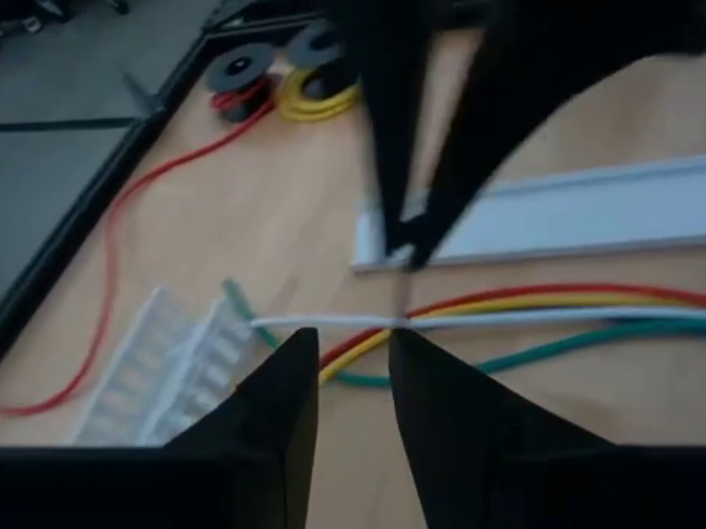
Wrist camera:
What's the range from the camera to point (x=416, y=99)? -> 0.098m or so.
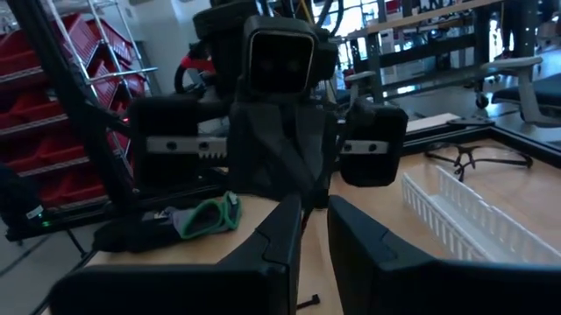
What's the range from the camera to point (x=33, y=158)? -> 1.952m or so.
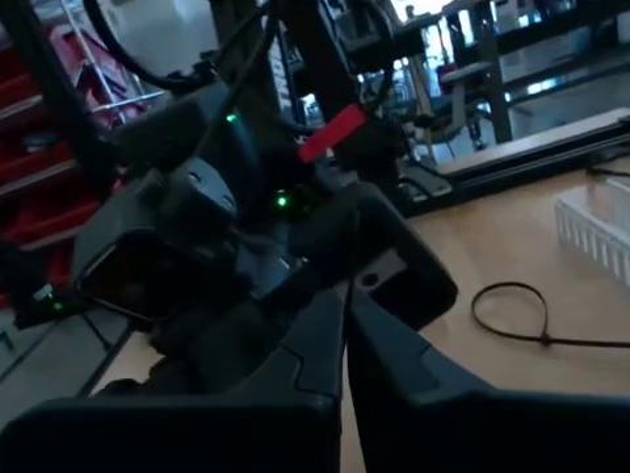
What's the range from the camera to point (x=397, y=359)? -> 0.069m or so.
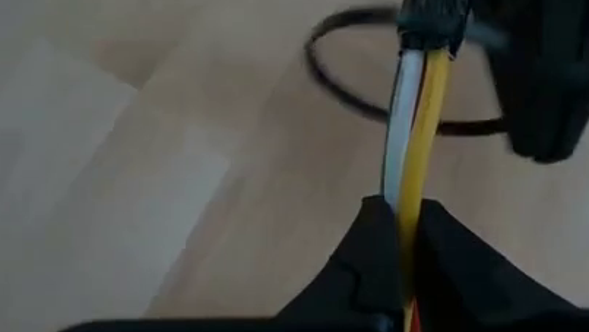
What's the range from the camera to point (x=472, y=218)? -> 0.211m or so.
